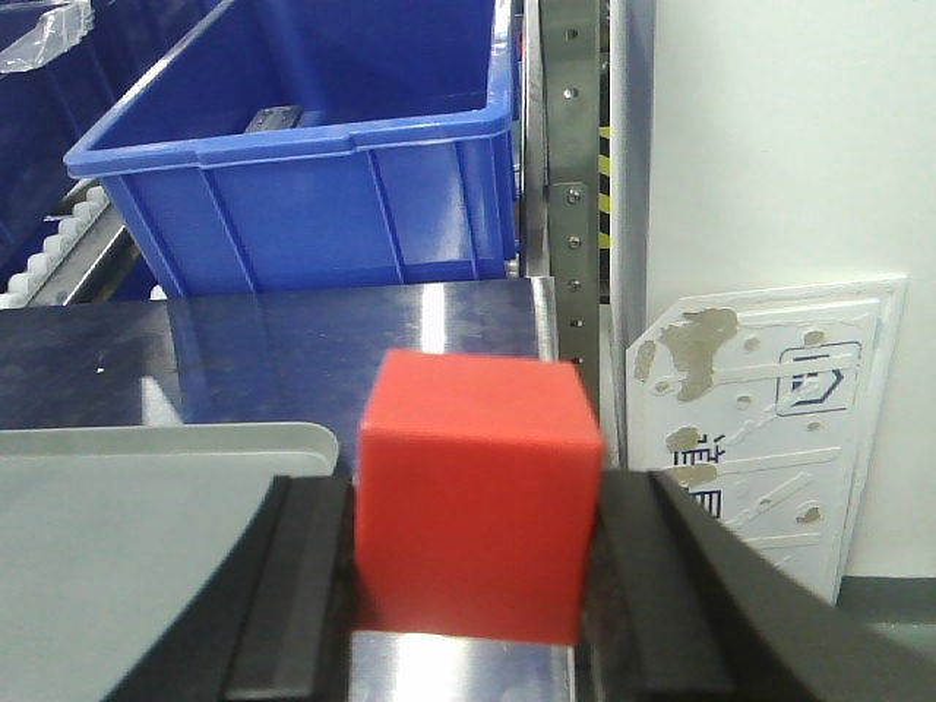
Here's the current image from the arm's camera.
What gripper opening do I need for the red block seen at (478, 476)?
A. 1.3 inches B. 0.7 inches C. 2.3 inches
A

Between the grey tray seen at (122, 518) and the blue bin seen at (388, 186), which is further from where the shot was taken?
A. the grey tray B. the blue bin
B

